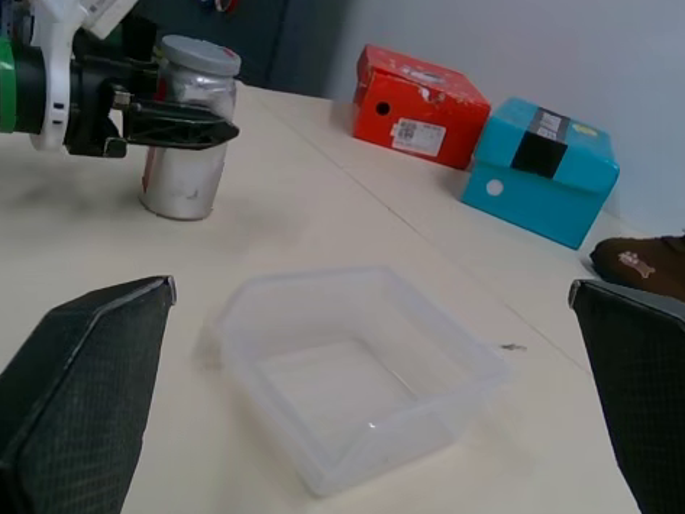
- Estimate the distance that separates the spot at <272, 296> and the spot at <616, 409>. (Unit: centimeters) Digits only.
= 21.7
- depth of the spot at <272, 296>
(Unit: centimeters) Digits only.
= 29.0
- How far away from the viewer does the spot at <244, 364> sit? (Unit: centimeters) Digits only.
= 27.9
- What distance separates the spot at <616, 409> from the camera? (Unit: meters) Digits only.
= 0.087
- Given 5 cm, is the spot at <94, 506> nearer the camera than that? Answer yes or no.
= No
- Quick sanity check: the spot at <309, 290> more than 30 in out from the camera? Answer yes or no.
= No
